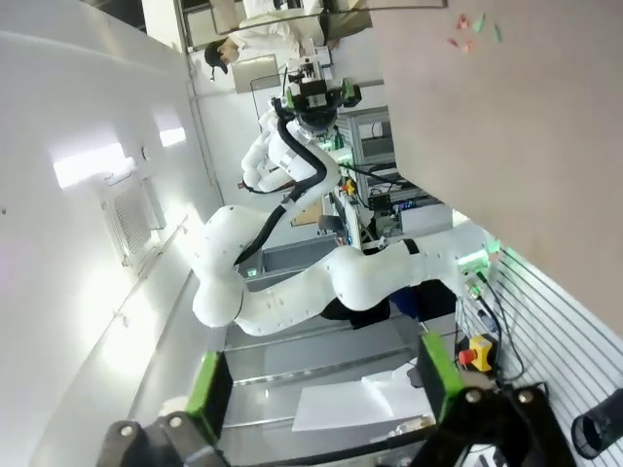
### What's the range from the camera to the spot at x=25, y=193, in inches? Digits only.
59.0

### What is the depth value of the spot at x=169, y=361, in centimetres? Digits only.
290.2

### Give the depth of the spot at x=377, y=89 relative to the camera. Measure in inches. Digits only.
106.8

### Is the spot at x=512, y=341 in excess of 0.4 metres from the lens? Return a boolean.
true

